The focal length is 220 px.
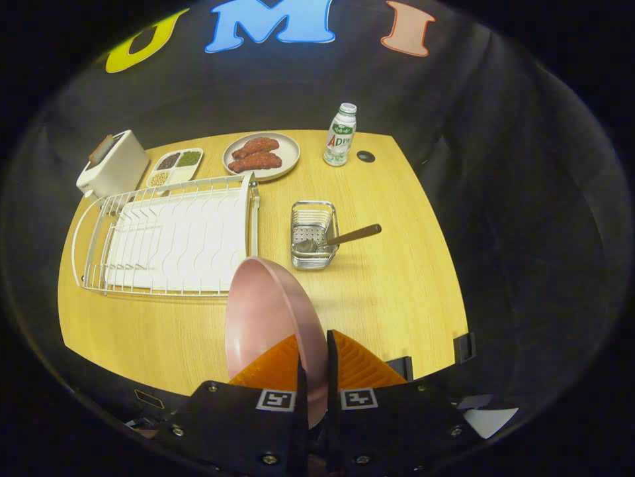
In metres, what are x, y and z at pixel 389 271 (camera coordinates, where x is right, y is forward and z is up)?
(0.142, 0.404, -0.073)

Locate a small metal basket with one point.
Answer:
(313,235)

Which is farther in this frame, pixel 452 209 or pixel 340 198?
pixel 452 209

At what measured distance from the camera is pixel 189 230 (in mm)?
400

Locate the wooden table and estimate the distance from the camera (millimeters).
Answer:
(405, 291), 385 millimeters

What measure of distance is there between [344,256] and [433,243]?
0.720ft

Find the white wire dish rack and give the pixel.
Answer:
(171, 239)

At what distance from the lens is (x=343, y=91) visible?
493 mm

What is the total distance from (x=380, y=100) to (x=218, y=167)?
53.6 cm

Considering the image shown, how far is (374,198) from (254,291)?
38.7 centimetres

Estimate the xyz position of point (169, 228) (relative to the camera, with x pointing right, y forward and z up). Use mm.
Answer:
(-326, 396, 30)

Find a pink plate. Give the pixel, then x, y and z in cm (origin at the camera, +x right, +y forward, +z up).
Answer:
(263, 314), at (-5.7, 20.9, -9.0)

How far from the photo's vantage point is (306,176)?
1.682 ft

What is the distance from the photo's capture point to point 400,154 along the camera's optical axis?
608 millimetres

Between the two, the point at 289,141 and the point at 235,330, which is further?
the point at 289,141

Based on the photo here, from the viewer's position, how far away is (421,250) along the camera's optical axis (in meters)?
0.437

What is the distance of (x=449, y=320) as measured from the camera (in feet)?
1.168

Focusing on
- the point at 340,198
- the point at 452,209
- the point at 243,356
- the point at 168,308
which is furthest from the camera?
the point at 452,209

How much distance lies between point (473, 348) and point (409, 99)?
31.90 inches

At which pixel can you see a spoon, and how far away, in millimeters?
(340,239), 309 millimeters

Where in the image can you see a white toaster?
[114, 164]

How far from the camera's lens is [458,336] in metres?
0.335

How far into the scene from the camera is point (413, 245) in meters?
0.441
